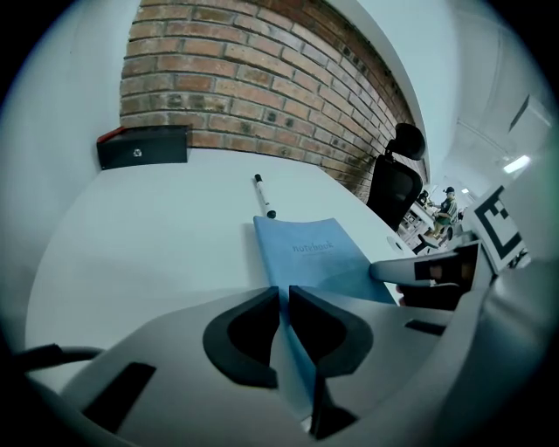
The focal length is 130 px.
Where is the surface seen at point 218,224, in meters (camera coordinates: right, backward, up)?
(-0.088, -0.173, -0.003)

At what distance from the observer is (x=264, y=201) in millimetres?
233

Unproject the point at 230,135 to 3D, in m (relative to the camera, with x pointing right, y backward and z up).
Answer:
(-0.179, -0.393, 0.301)

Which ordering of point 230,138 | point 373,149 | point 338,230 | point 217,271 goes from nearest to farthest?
point 217,271, point 338,230, point 230,138, point 373,149

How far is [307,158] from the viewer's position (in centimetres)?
60.4

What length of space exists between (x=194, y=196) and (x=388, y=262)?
0.293 metres

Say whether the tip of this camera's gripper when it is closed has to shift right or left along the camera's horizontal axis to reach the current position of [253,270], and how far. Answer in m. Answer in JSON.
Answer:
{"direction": "left", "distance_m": 0.040}

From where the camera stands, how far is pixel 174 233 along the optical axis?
138 millimetres

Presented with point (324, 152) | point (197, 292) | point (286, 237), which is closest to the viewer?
point (197, 292)

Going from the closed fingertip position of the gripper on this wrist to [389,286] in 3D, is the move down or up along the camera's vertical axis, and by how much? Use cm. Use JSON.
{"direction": "down", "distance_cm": 5.8}

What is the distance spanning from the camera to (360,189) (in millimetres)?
1033

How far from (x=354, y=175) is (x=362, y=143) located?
0.236 metres

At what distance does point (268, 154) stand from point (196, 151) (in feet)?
0.913

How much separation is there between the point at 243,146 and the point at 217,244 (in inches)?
16.84

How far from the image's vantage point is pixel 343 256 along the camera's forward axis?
0.164m

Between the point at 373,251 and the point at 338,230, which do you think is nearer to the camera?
the point at 338,230

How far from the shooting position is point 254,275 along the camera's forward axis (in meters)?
0.138

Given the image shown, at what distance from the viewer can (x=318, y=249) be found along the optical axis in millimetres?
162

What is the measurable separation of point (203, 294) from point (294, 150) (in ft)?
1.974

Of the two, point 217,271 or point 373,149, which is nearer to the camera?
point 217,271

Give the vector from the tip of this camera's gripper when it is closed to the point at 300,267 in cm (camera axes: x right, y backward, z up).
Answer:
(1.3, -3.2, 0.3)

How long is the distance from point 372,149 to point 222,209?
1.045 meters

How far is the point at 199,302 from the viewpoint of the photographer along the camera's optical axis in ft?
0.324

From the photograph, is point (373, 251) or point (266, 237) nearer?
point (266, 237)

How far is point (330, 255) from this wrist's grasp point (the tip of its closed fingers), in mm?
76

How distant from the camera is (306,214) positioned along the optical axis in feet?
0.858

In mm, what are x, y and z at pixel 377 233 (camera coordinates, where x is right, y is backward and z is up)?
(260, -313, -30)
